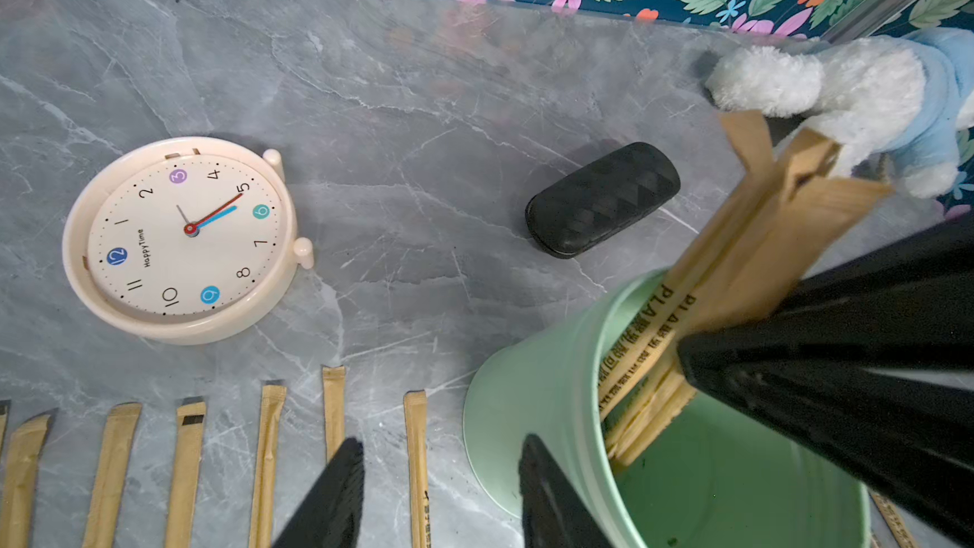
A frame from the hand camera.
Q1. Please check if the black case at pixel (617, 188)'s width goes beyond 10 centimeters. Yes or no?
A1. No.

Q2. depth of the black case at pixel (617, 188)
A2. 31.5 centimeters.

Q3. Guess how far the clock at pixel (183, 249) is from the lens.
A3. 23.2 centimeters.

